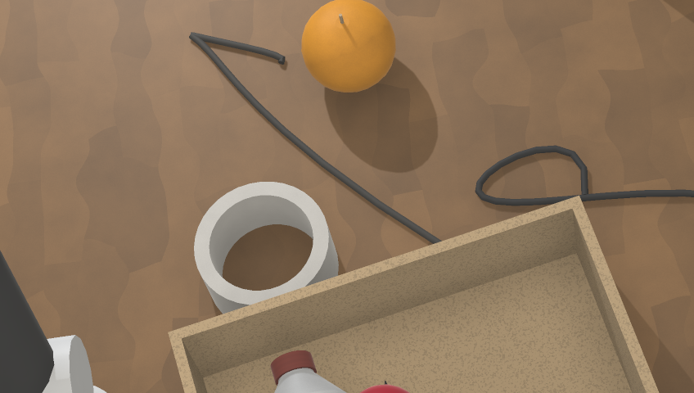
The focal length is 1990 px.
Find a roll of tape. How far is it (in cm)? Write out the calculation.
Position in the image: (250, 216)
Opposite edges: (195, 262), (325, 219)
Apparent span = √((325 - 195)² + (262 - 219)²) = 137 px
Actual span ≈ 9.8 cm
Distance = focal length · actual span / apparent span = 1990 · 9.8 / 137 = 142.4 cm
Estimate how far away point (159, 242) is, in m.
1.49
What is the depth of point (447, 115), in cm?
150.6
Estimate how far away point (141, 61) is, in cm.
156.7
